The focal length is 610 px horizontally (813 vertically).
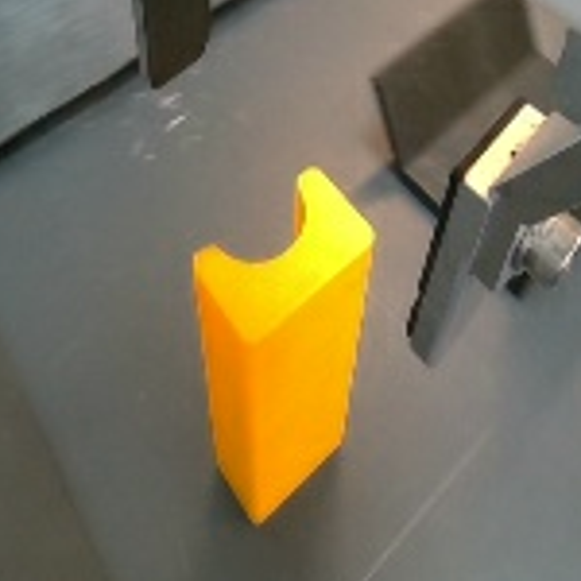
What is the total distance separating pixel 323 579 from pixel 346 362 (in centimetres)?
6.8

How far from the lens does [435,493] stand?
252mm

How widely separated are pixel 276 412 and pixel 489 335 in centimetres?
13.5

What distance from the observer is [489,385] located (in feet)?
0.907

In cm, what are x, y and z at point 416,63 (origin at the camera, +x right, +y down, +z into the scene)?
(6.6, -9.0, 32.5)

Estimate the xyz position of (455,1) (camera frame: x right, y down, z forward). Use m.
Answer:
(0.109, -0.144, 0.409)

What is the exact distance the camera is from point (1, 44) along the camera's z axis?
32.3 centimetres

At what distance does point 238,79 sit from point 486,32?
14.4 cm

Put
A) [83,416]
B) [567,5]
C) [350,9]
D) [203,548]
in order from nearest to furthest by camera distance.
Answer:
[567,5] → [203,548] → [83,416] → [350,9]

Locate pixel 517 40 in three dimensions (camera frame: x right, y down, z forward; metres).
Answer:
(0.132, -0.110, 0.363)

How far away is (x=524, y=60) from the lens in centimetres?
36.8

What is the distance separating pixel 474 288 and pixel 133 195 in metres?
0.235

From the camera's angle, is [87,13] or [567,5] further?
[87,13]

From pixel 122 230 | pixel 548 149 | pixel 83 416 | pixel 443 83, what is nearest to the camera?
pixel 548 149

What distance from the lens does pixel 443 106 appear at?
0.337m

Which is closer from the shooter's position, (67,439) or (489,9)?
(67,439)

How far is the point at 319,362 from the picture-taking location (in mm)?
199

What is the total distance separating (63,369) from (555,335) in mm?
228

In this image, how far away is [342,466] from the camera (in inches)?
10.08

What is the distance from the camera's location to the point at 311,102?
1.176ft

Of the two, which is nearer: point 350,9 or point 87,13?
point 87,13

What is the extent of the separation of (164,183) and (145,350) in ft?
0.262

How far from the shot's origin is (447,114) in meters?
0.339
